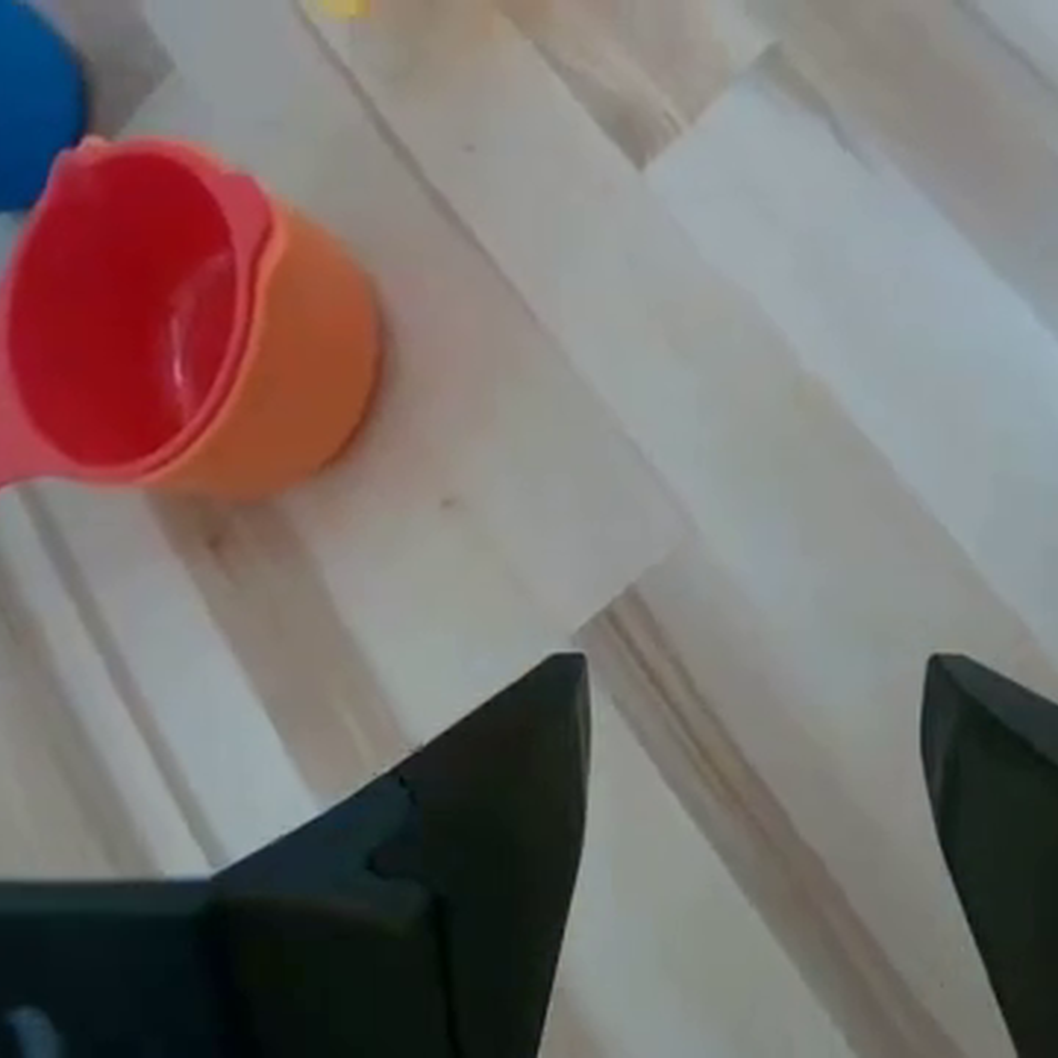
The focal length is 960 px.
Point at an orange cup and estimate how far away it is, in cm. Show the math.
Pixel: (292, 365)
Edges: (117, 143), (163, 490)
Span in the image = √((163 − 117)² + (490 − 143)²) = 350 px
Actual span ≈ 8.4 cm
Depth = focal length × actual span / span in the image = 960 × 8.4 / 350 = 23.0 cm
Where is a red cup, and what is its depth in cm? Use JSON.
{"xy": [145, 307], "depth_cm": 26.5}
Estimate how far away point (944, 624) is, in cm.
20.7
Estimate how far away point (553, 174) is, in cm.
24.9
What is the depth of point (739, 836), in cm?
22.1
